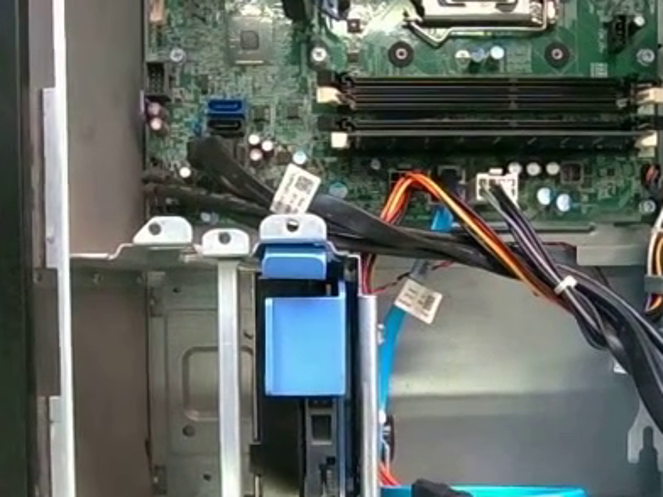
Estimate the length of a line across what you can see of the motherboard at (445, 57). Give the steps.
True size ≈ 24.3 cm
Edges: (146, 57), (657, 57)
Size in the image = 657 - 146 = 511 px
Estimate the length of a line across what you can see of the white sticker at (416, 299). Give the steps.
True size ≈ 1.8 cm
Edges: (399, 290), (437, 310)
Size in the image = √((437 - 399)² + (310 - 290)²) = 43 px
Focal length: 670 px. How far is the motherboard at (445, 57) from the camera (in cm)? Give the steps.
Depth = focal length · true size / size in the image = 670 · 24.3 / 511 = 31.9 cm
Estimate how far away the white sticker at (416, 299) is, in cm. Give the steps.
Depth = focal length · true size / size in the image = 670 · 1.8 / 43 = 28.0 cm
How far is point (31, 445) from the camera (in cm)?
16.1
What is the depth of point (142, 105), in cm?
30.3
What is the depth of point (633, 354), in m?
0.246
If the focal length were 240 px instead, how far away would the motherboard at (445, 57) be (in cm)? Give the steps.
Depth = focal length · true size / size in the image = 240 · 24.3 / 511 = 11.4 cm
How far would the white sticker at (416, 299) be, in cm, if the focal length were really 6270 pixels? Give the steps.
Depth = focal length · true size / size in the image = 6270 · 1.8 / 43 = 262.5 cm
